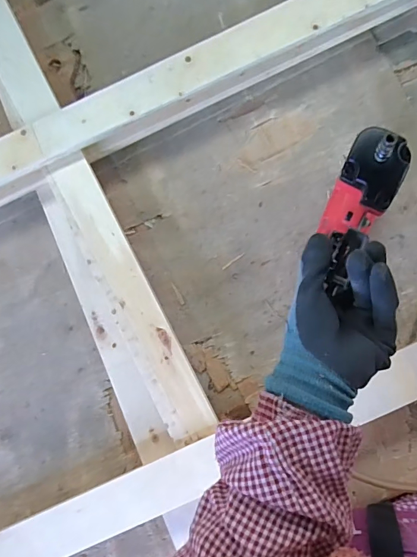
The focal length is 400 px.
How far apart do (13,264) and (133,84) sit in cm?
35.5

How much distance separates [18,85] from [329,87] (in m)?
0.515

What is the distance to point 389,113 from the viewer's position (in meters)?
0.648

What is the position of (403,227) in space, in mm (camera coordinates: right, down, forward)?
(307, -77, 601)

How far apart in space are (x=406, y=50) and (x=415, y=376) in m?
0.540

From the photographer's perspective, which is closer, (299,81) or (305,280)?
(305,280)

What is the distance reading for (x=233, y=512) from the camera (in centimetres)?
24.6

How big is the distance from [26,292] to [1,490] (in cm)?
31.8

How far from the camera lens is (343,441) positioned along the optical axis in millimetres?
249

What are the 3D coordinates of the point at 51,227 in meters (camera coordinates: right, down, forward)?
(-0.255, -0.079, 0.711)

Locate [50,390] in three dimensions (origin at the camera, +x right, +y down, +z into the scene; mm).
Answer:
(-250, 185, 656)

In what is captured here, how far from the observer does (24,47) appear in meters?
0.755

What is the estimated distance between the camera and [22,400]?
66.3cm

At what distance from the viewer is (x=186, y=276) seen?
2.180 feet

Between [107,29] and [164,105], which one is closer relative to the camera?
[164,105]

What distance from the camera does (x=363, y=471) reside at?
537 mm

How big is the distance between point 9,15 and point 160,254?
47.4 centimetres

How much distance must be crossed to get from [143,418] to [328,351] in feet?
1.360

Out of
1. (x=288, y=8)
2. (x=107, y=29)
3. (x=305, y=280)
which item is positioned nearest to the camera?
(x=305, y=280)

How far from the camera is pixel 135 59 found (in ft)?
2.598

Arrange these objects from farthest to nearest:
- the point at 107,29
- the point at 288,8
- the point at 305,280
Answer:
the point at 107,29, the point at 288,8, the point at 305,280

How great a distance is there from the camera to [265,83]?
709 millimetres

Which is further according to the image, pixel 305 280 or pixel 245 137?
pixel 245 137
